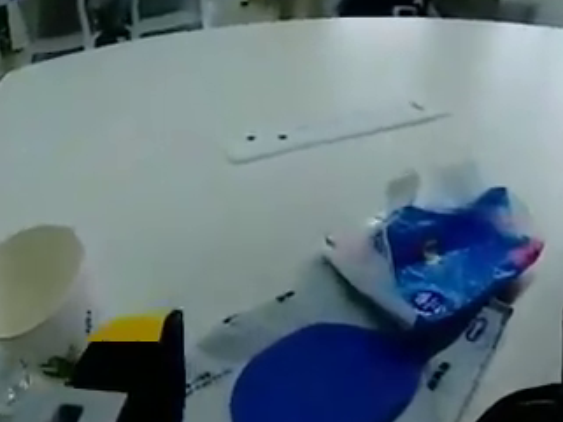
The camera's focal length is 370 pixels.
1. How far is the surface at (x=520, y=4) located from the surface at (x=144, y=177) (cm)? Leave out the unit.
260.2
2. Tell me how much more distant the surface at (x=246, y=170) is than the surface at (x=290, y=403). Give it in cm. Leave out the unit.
18.2
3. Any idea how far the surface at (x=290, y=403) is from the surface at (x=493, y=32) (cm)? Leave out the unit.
117.6
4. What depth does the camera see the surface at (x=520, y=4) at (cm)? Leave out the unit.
181.0
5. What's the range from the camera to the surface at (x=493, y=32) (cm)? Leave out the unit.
91.3
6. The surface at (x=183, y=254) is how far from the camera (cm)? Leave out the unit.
27.3
